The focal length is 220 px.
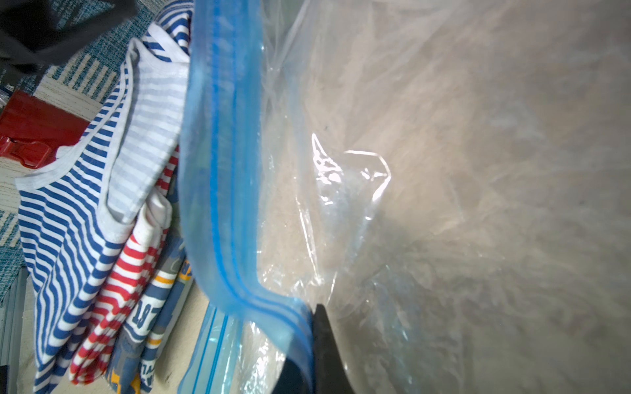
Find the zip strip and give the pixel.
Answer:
(222, 171)

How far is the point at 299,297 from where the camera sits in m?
0.125

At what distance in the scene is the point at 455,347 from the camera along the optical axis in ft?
0.277

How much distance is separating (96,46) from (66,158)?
33.6cm

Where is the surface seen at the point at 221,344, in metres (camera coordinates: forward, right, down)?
(0.143, -0.059, 0.090)

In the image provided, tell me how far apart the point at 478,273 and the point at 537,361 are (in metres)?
0.028

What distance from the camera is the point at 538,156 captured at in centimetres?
8.7

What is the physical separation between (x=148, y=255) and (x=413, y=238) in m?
0.170

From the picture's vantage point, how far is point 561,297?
0.243 feet

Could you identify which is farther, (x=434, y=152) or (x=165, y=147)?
(x=165, y=147)

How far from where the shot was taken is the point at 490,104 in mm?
101

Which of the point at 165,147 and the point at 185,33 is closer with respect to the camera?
the point at 165,147

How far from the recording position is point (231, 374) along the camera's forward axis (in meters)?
0.133

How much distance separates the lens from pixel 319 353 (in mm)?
69

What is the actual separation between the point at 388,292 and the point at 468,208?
0.049m

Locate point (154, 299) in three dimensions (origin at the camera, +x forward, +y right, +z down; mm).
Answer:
(157, -112, 69)

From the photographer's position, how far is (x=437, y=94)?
113 mm
